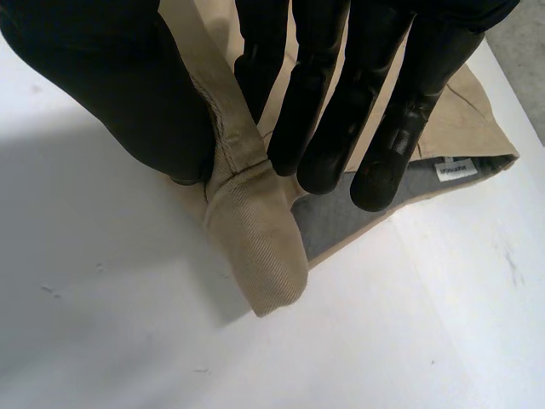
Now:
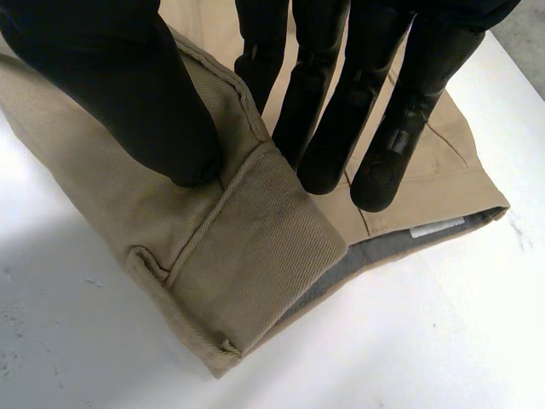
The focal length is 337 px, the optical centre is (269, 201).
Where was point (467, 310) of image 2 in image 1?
[463, 347]
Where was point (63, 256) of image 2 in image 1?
[15, 253]
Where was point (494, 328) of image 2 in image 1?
[487, 368]
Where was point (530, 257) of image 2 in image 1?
[522, 293]
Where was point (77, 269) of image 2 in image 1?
[32, 272]
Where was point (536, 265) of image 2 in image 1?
[526, 302]
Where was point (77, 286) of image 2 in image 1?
[28, 295]
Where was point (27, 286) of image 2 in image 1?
out of view
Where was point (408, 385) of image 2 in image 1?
out of view
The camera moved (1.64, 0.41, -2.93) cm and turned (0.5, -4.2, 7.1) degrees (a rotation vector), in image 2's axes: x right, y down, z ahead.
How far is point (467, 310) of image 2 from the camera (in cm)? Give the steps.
Match in image 1: (463, 347)
Lens distortion: small
With the camera's turn undone = (463, 347) rotated by (-0.5, 4.2, -7.1) degrees = (516, 330)
Parallax in x = 516 − 467 = 49 px
Pixels from centre = 516 − 269 = 247 px
Depth = (focal length × move right − pixels from centre × move ahead) / parallax = (337 × 1.64 − 247 × (-2.93)) / 49 = (552.68 − (-723.71)) / 49 = 1276.39 / 49 = 26.0 cm
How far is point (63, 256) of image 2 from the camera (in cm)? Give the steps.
Match in image 1: (15, 253)
Lens distortion: small
With the camera's turn undone = (15, 253) rotated by (-0.5, 4.2, -7.1) degrees = (59, 281)
Parallax in y = 281 − 256 = 25 px
Pixels from centre = 281 − 201 = 80 px
Depth = (focal length × move down − pixels from centre × move ahead) / parallax = (337 × 0.41 − 80 × (-2.93)) / 25 = (138.17 − (-234.4)) / 25 = 372.57 / 25 = 14.9 cm
